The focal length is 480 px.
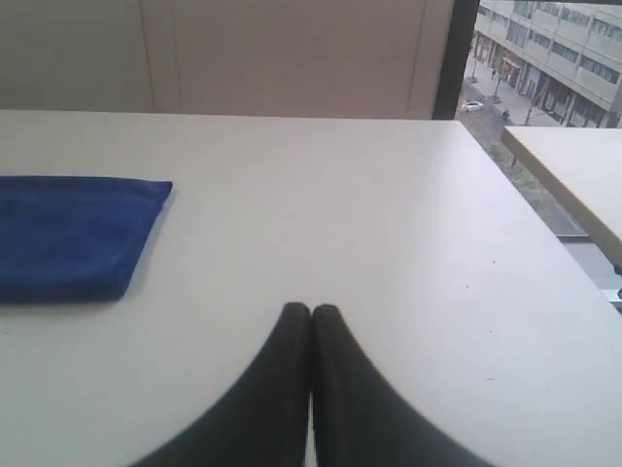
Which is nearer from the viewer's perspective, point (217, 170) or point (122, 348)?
point (122, 348)

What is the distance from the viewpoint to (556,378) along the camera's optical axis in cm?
32.3

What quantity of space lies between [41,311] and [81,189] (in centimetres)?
17.1

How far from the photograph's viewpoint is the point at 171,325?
1.163ft

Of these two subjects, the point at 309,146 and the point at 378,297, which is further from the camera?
the point at 309,146

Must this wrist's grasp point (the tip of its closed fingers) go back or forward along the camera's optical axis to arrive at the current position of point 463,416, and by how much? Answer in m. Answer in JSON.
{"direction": "forward", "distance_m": 0.176}

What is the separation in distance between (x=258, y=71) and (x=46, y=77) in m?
0.386

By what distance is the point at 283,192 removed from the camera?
0.527m

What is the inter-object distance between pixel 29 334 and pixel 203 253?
14.3 cm

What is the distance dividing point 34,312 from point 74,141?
1.058 feet

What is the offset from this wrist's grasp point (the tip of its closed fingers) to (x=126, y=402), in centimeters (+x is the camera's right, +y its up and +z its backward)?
(-11.3, -8.5, -17.8)

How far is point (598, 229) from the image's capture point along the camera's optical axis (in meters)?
0.515

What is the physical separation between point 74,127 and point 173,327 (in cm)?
42.9

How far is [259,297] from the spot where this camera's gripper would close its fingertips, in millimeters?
268

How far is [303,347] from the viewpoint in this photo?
0.093 metres

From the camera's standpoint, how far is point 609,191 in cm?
57.1

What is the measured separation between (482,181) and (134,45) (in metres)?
0.653

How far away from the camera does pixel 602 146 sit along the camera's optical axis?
69.1 cm

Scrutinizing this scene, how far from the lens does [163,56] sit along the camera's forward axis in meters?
0.879

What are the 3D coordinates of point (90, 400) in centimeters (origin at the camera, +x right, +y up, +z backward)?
(-13.5, -11.6, -29.9)

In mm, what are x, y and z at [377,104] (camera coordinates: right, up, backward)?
(137, 219, -972)

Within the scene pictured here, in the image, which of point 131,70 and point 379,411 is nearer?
point 379,411

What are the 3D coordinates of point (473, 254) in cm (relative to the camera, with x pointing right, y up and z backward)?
(15.0, -3.8, -44.1)

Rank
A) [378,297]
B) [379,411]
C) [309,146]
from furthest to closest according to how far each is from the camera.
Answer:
[309,146] > [378,297] > [379,411]

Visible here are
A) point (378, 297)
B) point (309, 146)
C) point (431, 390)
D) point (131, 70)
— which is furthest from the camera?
point (131, 70)

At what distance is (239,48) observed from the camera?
88.4 cm

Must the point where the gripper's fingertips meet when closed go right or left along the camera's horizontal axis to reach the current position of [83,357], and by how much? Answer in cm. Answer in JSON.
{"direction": "left", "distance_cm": 15.3}
